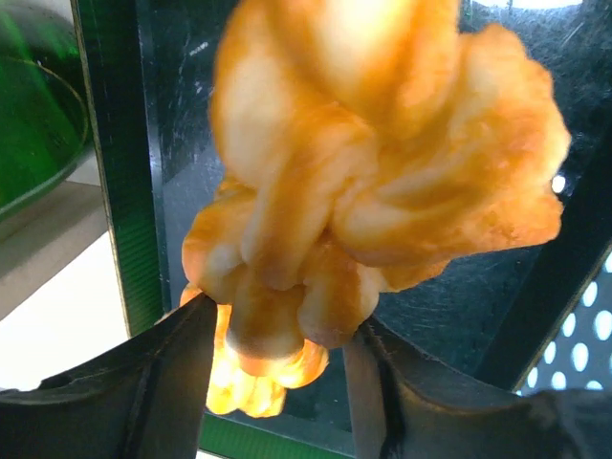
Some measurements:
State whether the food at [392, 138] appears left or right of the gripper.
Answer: right
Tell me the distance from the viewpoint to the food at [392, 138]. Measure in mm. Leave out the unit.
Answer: 93
